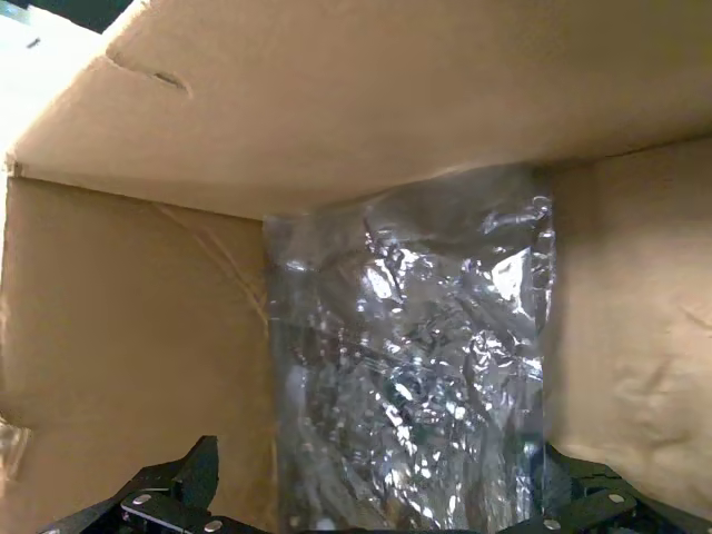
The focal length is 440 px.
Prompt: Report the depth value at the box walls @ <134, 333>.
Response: 203 mm

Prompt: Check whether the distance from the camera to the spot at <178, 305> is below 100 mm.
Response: no

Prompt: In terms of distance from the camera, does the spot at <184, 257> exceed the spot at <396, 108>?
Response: yes

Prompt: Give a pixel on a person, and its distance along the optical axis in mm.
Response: not in frame

